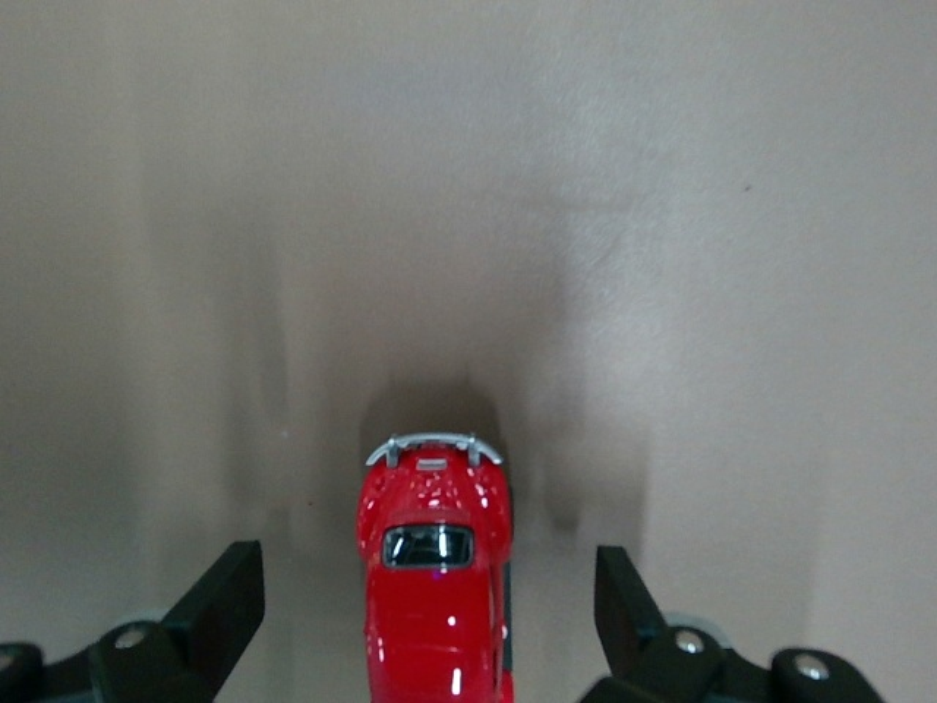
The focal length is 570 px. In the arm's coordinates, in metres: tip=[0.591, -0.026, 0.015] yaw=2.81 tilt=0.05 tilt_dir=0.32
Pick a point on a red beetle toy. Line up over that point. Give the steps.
Red beetle toy: pixel (435, 588)
Going straight down, the gripper lands at: (434, 560)
Gap right in the picture ≈ 0.002 m
Gap up in the picture ≈ 0.004 m
Picture right, in the arm's axes = (cos(yaw), sin(yaw)) = (cos(2.81), sin(2.81)) = (-0.946, 0.326)
Picture up, in the arm's axes = (-sin(yaw), cos(yaw)) = (-0.326, -0.946)
Move = gap right * picture right + gap up * picture up = 0.002 * (-0.946, 0.326) + 0.004 * (-0.326, -0.946) = (-0.003, -0.003) m
Target = tip + move = (0.591, -0.026) + (-0.003, -0.003) = (0.588, -0.029) m
Distance to move = sqrt((-0.003)^2 + (-0.003)^2) = 0.004 m
Already lined up (within 0.02 m)? 0.004 < 0.02, so yes
